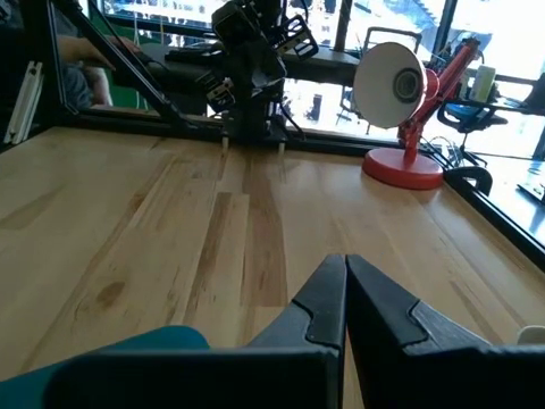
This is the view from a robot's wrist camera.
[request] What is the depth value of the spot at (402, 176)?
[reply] around 62.0 cm
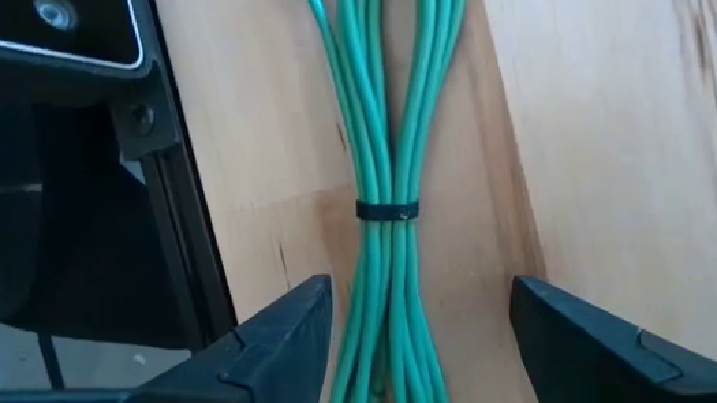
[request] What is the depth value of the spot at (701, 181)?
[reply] around 7.7 cm
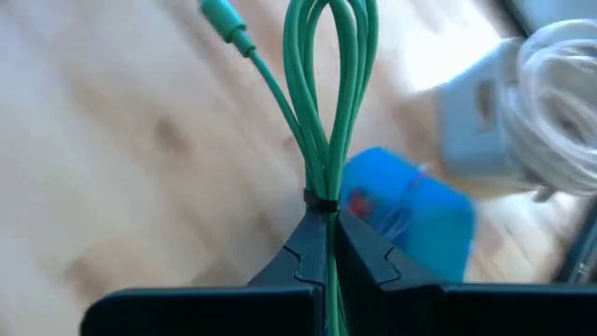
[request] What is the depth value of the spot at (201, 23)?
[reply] around 26.5 cm
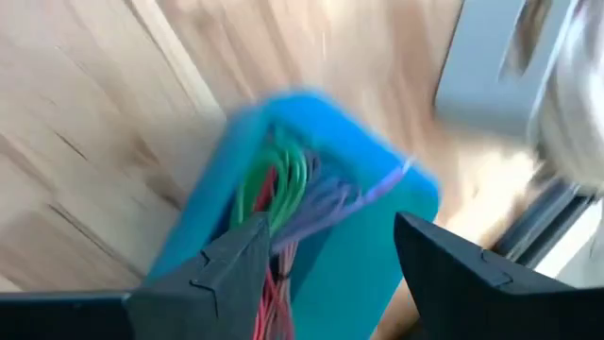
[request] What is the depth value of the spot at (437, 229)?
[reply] around 8.8 cm
